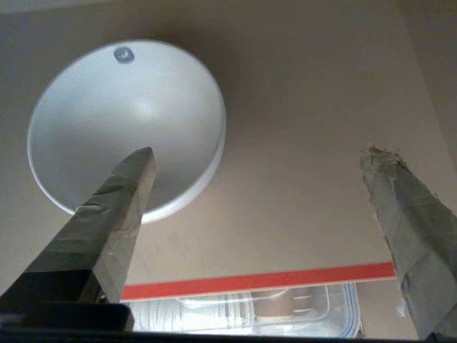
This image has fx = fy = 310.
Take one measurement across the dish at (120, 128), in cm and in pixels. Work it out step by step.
Actual span: about 11.7 cm
Edges: (30, 117), (224, 141)
Apparent span = sqrt((224 - 30)^2 + (141 - 117)^2) = 195 px
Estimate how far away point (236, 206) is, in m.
0.216
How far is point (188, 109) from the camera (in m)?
0.210
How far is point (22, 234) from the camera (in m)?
0.221
